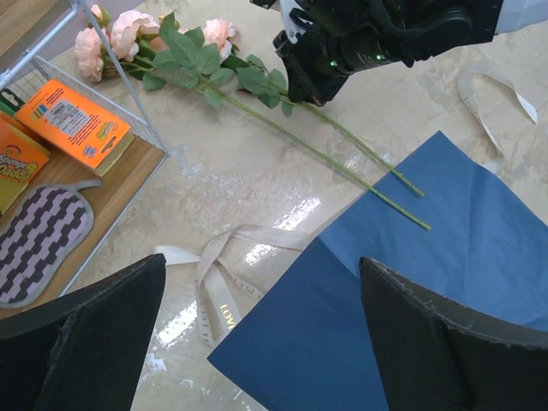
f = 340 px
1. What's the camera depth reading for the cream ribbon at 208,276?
~43.2 centimeters
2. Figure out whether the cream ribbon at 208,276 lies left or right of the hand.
left
